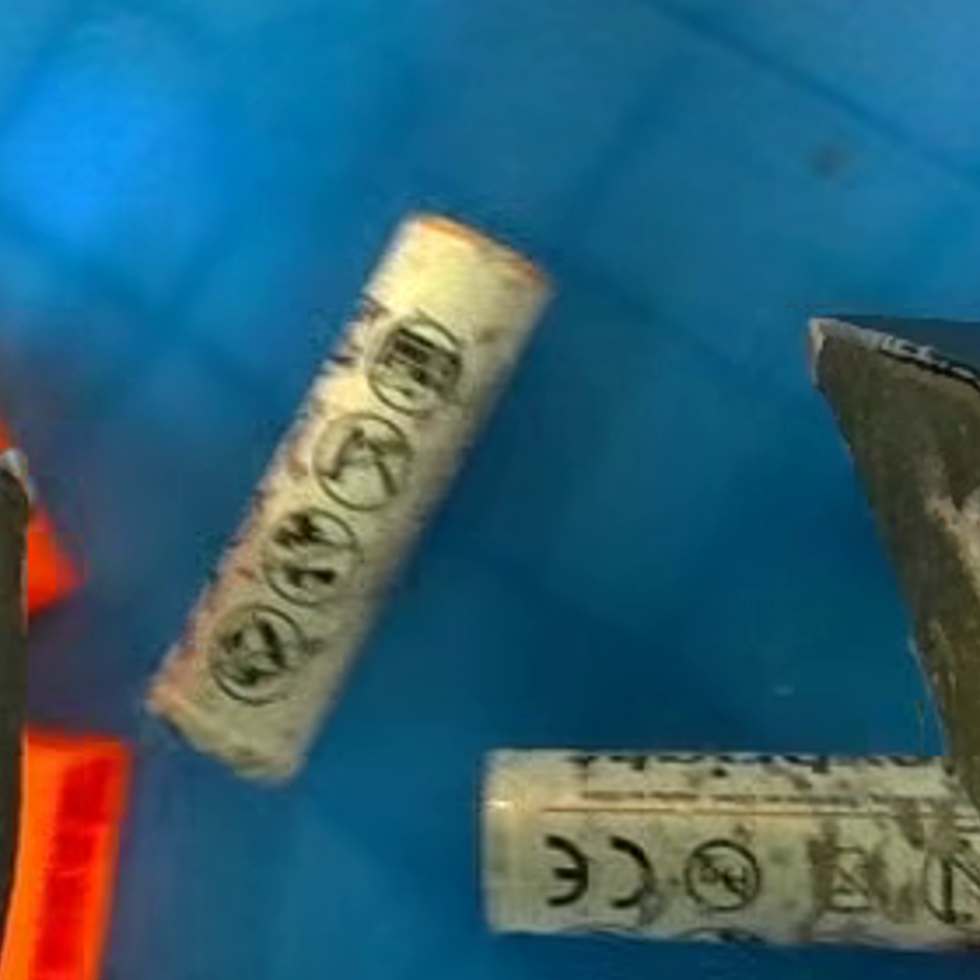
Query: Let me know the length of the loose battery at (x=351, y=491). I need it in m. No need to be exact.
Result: 0.05 m
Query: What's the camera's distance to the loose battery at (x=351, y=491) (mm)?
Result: 117 mm
